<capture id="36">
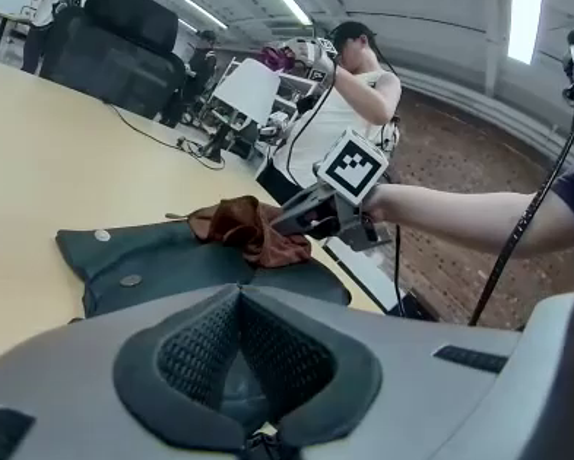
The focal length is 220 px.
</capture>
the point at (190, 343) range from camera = 7.6 cm
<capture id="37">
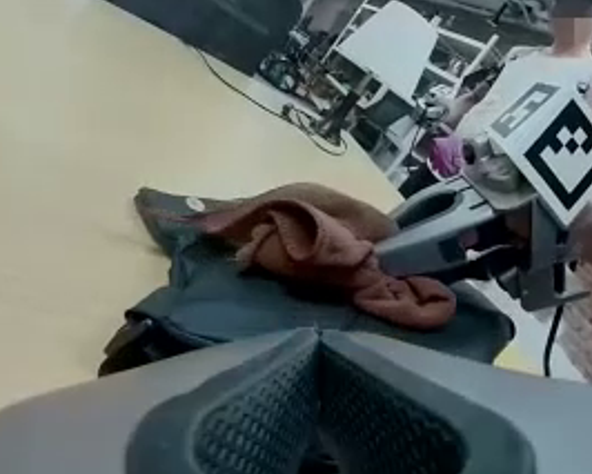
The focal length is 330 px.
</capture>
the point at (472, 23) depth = 294.5 cm
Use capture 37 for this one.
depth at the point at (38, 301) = 15.6 cm
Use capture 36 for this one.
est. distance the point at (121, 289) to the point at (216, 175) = 50.1 cm
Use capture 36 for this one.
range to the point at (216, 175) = 59.7 cm
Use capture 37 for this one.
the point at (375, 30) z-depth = 65.5 cm
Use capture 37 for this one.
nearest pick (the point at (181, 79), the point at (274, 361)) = The point at (274, 361)
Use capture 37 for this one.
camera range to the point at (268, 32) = 75.3 cm
